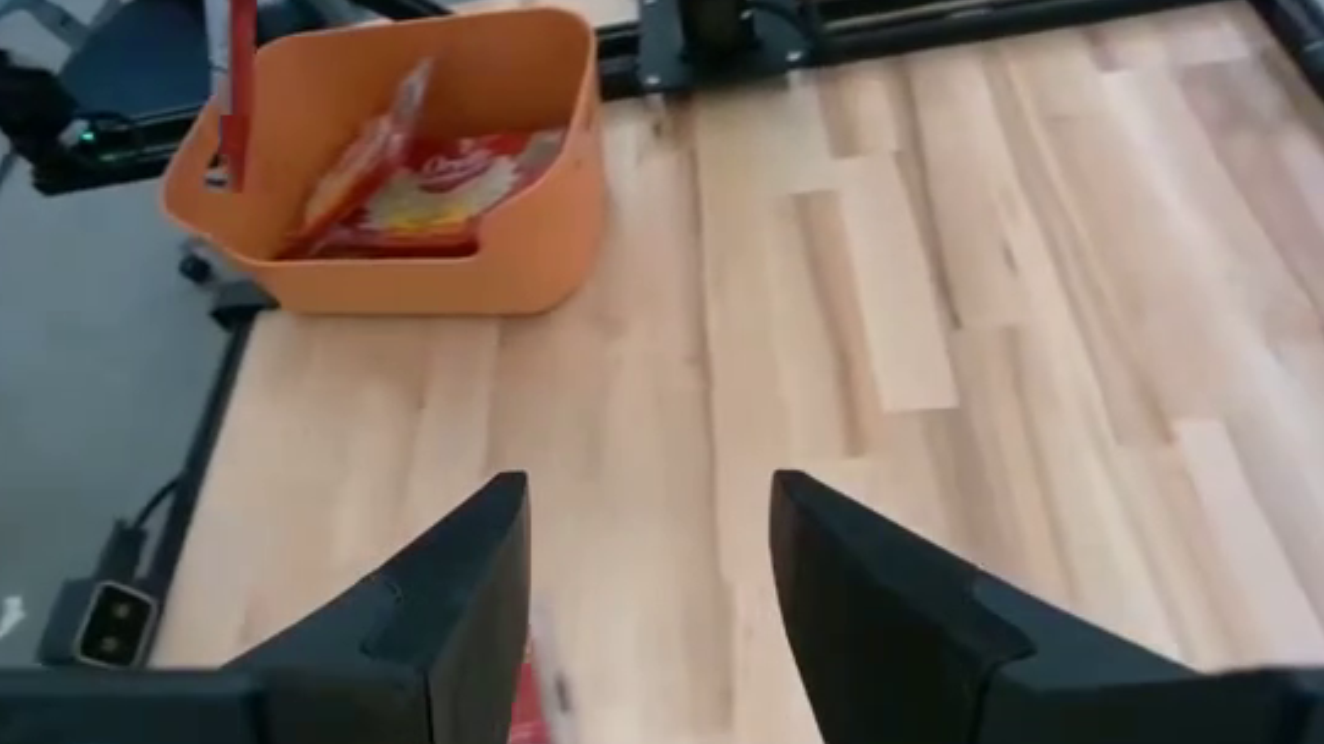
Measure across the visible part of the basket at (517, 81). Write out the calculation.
Actual span ~ 21.3 cm
Edge pixels: (372, 25), (394, 315)
Span in pixels = sqrt((394 - 372)**2 + (315 - 25)**2) = 291 px
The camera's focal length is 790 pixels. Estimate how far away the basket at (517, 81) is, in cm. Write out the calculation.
Distance = focal length * actual span / span in pixels = 790 * 21.3 / 291 = 57.8 cm
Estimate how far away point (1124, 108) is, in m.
0.525
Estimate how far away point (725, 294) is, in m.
0.512
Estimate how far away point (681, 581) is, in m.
0.416
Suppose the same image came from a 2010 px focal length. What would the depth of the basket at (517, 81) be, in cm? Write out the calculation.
Distance = focal length * actual span / span in pixels = 2010 * 21.3 / 291 = 147.1 cm
